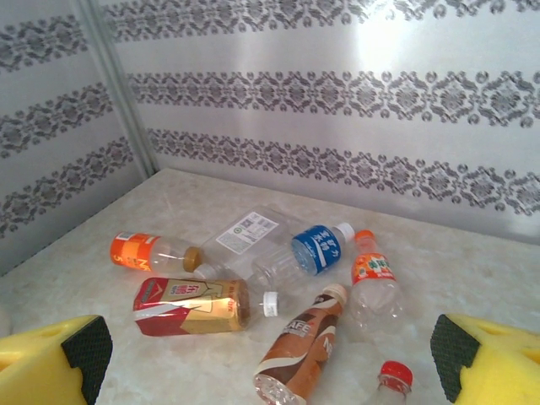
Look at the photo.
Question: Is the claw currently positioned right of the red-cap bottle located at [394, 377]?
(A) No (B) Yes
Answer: A

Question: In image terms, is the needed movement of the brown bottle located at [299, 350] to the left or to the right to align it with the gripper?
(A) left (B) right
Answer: A

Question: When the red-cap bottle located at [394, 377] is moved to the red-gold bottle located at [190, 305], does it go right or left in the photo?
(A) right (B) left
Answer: B

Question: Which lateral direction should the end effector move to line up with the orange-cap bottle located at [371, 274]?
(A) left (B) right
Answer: B

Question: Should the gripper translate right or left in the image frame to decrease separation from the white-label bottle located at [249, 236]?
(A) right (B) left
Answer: B

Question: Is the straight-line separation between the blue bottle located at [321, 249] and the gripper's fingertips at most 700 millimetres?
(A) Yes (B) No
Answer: A

